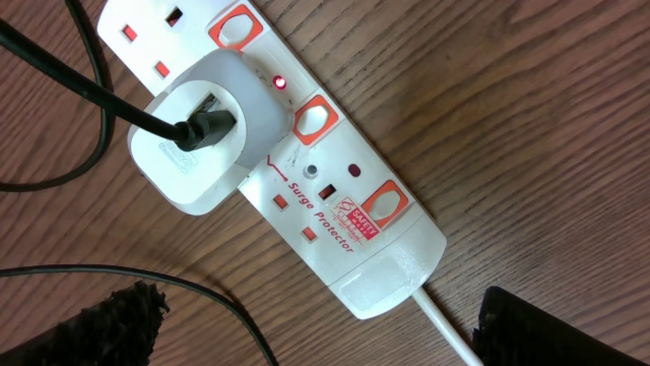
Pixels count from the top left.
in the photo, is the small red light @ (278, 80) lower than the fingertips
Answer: no
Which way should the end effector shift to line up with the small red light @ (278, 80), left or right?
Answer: left
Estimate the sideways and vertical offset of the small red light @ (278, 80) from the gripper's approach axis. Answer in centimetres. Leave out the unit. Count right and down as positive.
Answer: -2.1, -5.0
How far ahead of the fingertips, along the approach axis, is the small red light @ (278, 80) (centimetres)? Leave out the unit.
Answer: 8.7
